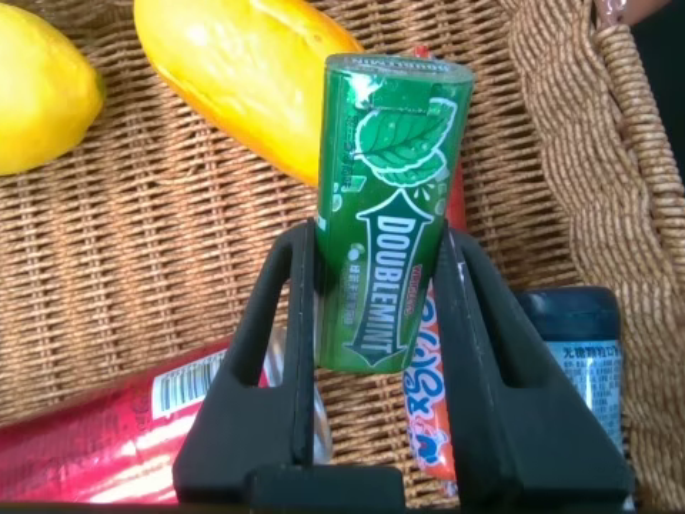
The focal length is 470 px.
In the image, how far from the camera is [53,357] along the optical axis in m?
0.204

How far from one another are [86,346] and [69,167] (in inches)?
3.28

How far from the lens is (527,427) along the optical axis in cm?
7.3

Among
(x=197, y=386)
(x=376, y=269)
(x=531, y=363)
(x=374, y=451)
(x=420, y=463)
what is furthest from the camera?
(x=374, y=451)

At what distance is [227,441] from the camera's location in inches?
2.86

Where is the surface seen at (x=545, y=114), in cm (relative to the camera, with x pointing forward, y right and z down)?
(19.8, 8.7, -6.1)

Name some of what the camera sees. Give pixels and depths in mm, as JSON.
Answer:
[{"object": "yellow fruit", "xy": [241, 72], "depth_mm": 164}, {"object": "green Doublemint gum pack", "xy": [383, 186], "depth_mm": 104}, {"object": "orange snack packet", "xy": [428, 379], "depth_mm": 165}]

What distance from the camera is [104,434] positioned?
0.494ft

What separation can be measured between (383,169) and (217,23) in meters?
0.100

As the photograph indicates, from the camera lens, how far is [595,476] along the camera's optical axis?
0.218 feet

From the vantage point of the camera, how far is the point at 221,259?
20.9 centimetres

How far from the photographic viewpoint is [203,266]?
20.8 cm

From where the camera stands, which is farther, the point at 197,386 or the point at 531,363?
the point at 197,386

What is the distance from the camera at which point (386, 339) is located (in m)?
0.127

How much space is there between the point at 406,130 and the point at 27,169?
17.6cm

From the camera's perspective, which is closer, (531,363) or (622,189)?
(531,363)

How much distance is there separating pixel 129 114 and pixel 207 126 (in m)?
0.038

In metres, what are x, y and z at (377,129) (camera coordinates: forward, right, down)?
(0.098, 0.007, -0.027)
